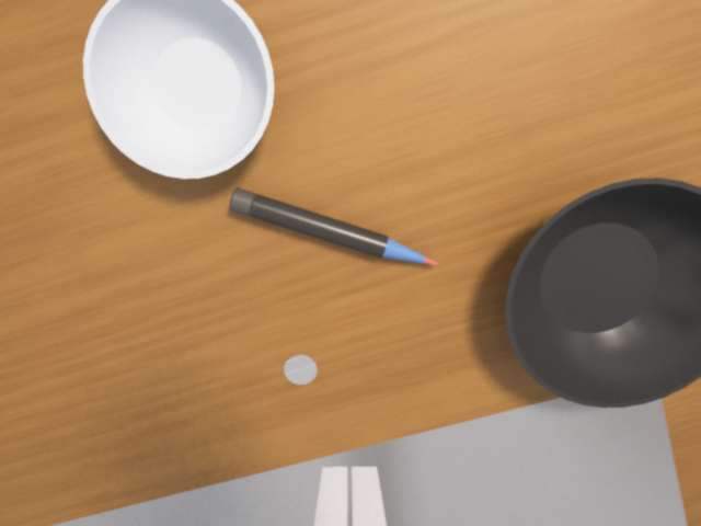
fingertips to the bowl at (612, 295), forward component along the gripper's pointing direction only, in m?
about 0.188 metres
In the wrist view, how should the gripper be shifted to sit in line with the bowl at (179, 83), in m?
0.089 metres to the left, 0.075 metres up
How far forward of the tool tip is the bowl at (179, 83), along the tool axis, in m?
about 0.200 metres
